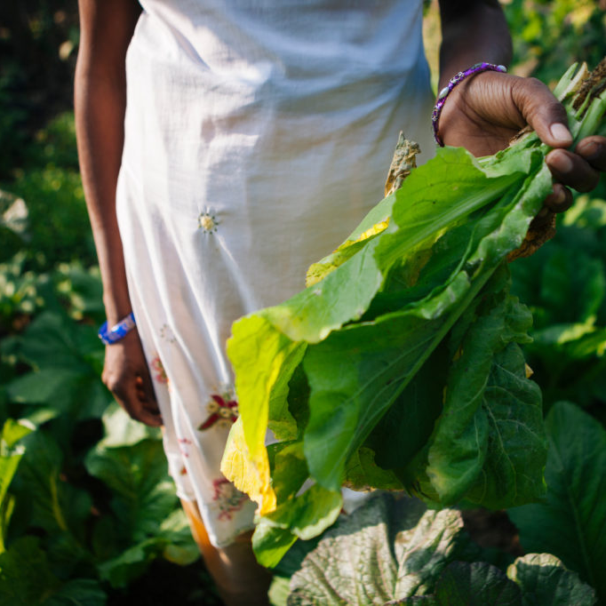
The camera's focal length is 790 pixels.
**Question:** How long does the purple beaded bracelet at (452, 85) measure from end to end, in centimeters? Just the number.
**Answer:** 7.2

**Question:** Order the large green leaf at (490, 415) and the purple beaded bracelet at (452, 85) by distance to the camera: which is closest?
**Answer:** large green leaf

